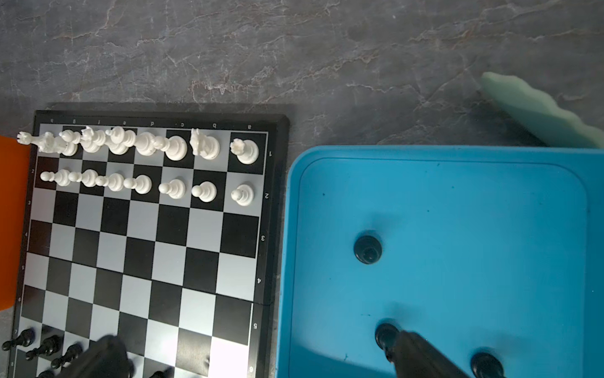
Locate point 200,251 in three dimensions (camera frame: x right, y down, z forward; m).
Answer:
(-0.086, 0.049, 0.228)

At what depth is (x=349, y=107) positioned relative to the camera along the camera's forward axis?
0.23 meters

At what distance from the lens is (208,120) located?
231 mm

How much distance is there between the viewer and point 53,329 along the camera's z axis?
0.25m

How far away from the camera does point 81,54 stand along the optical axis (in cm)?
27.5

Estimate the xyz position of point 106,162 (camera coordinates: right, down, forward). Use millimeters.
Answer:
(-188, -23, 245)

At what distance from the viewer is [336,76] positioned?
23.5 cm

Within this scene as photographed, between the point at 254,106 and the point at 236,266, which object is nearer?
the point at 236,266

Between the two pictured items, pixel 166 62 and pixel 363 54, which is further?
pixel 166 62

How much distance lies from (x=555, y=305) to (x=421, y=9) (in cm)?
20.9

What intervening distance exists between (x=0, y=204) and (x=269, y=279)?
0.29 m

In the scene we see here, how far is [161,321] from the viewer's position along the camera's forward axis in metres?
0.23

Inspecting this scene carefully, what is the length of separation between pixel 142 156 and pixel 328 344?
0.713ft

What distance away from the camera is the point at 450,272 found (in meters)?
0.22

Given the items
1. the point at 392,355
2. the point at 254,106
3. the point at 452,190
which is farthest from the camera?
the point at 254,106

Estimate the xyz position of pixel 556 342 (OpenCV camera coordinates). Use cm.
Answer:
(15.8, 9.0, 20.7)

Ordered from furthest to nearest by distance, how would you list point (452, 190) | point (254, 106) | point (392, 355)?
point (254, 106), point (452, 190), point (392, 355)

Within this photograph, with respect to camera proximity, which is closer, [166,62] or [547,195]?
[547,195]

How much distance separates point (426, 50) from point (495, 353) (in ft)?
0.66

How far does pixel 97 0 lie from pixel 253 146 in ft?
0.82

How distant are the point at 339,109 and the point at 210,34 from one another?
13.8 cm

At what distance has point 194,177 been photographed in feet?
0.76

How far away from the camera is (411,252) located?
220 millimetres
